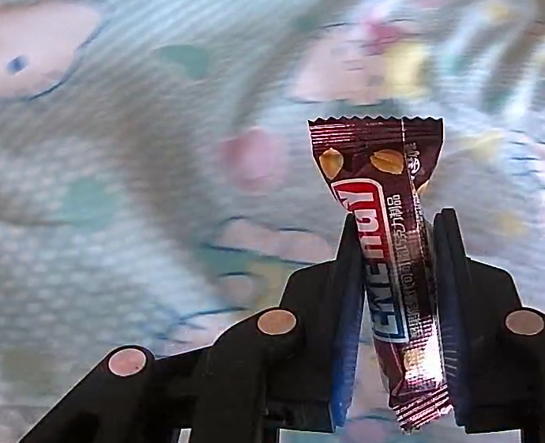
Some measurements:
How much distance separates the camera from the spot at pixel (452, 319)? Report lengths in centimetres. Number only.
8.1
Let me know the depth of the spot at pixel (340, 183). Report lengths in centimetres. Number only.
10.0
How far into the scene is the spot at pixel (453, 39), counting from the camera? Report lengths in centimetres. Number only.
29.2
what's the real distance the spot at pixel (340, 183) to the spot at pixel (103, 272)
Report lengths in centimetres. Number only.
10.3
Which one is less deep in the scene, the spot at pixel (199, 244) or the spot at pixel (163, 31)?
spot at pixel (199, 244)
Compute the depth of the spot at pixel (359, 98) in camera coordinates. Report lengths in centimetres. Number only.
24.8
